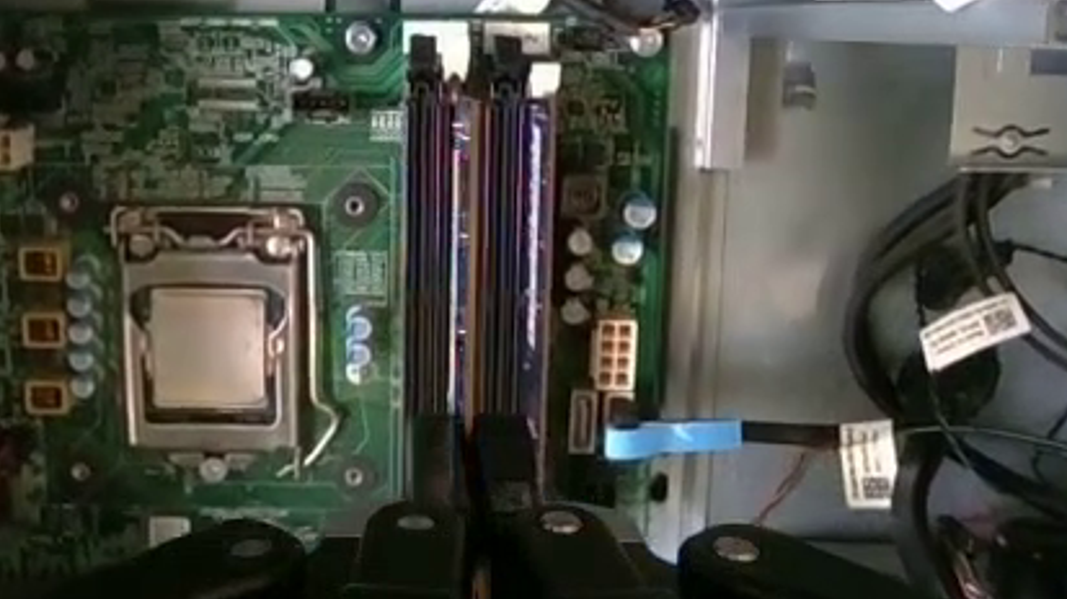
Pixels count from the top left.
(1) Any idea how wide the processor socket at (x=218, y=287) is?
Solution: approximately 5.0 centimetres
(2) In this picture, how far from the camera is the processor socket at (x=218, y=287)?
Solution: approximately 26.6 centimetres
